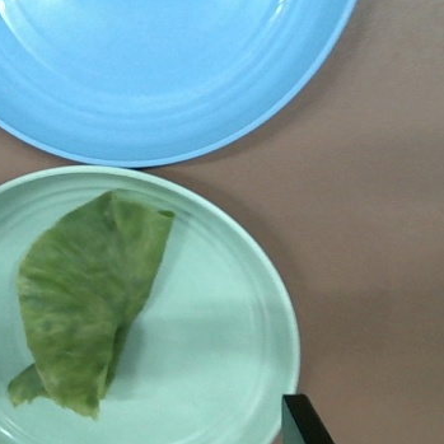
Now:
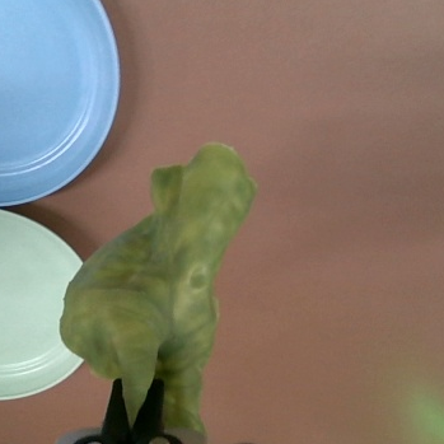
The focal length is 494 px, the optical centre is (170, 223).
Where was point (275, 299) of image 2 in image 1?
out of view
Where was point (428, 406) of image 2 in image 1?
out of view
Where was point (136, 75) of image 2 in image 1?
out of view
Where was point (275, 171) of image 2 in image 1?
out of view
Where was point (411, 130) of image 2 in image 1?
out of view
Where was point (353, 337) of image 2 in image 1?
out of view
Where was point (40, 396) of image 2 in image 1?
out of view
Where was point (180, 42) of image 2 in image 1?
out of view
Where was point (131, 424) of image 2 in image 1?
on the gripper
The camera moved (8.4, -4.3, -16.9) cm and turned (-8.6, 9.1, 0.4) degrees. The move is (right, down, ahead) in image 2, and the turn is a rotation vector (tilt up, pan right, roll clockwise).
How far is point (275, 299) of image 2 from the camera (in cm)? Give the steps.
Same point in image 1: out of view, so can't triangulate
Depth by eye ≈ 46.1 cm
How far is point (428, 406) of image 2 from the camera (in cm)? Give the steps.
Same point in image 1: out of view, so can't triangulate
Depth by eye ≈ 53.4 cm
